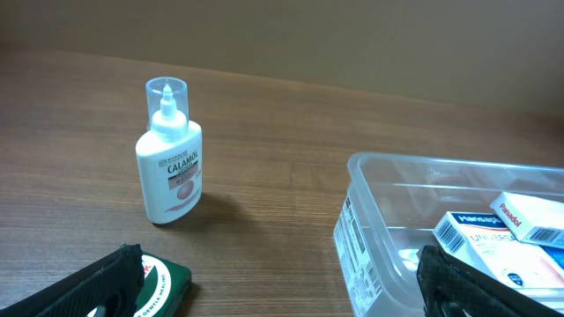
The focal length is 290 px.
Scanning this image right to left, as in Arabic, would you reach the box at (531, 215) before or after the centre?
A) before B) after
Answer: A)
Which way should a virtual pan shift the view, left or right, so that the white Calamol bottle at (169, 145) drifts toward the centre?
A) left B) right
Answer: A)
